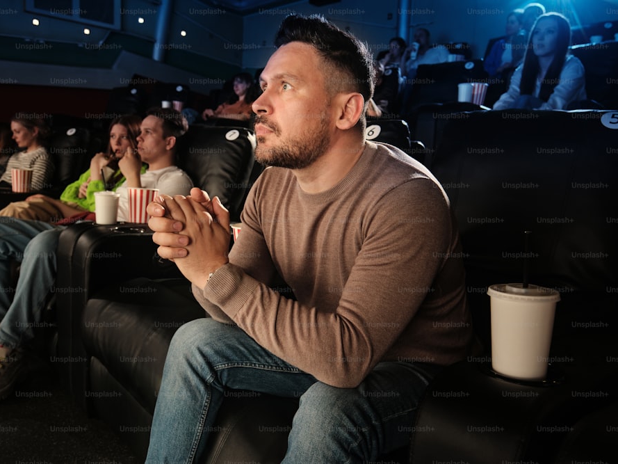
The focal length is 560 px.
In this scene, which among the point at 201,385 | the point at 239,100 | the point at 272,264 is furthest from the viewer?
the point at 239,100

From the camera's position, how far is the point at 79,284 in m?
1.70

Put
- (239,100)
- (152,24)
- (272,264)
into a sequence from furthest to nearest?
(152,24) → (239,100) → (272,264)

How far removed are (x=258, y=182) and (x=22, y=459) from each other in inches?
39.8

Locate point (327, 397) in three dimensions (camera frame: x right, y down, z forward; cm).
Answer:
(3, 26, 87)

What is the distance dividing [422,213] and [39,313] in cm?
147

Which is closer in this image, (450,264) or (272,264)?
(450,264)

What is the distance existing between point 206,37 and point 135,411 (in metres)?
7.73

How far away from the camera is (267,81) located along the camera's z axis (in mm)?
1133

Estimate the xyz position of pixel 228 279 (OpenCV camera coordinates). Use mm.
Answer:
(-137, 80, 950)

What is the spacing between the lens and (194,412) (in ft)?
3.35

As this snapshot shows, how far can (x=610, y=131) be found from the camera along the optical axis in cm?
124

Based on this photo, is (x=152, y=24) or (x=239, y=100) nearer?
(x=239, y=100)

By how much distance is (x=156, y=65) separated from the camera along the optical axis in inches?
295

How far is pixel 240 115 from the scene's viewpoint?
4.28 m

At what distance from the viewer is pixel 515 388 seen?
2.58ft

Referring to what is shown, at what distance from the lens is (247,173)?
2283 mm

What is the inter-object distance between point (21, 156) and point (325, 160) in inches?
112

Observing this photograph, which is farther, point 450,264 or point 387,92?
point 387,92

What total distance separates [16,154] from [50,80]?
352 cm

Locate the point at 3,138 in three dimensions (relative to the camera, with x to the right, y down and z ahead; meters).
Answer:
(-2.01, -0.62, 3.67)

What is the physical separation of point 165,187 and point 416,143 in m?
0.99

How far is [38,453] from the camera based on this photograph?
1.54 m
